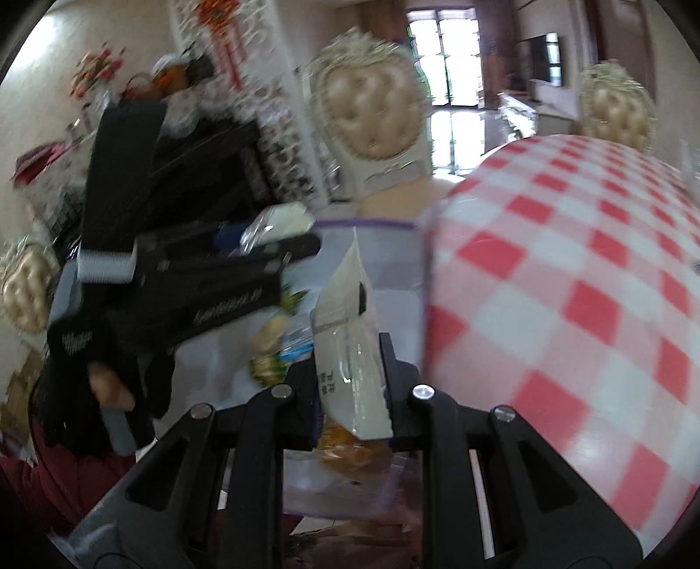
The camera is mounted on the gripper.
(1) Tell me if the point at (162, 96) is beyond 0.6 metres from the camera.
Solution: yes
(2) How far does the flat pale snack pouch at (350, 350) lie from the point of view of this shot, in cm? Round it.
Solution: 9
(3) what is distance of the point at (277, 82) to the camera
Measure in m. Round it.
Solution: 1.37
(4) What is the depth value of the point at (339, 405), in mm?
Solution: 80
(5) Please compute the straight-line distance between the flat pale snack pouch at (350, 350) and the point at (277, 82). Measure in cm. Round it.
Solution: 185
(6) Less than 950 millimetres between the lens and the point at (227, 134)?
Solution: no
